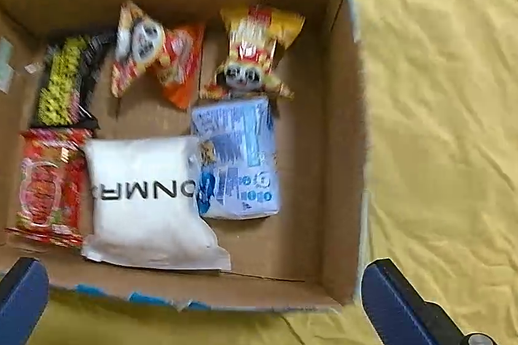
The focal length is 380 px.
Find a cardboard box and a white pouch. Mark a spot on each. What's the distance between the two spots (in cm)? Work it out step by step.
Cardboard box: at (297, 258), depth ≈ 29.9 cm
White pouch: at (143, 183), depth ≈ 27.6 cm
Gap across the image ≈ 13.8 cm
Depth gap = 29.9 − 27.6 = 2.3 cm
Distance = √(gap across the image² + depth gap²) = √(13.8² + 2.3²) = 14.0 cm
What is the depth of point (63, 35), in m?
0.37
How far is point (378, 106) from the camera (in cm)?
32.4
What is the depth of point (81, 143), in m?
0.32
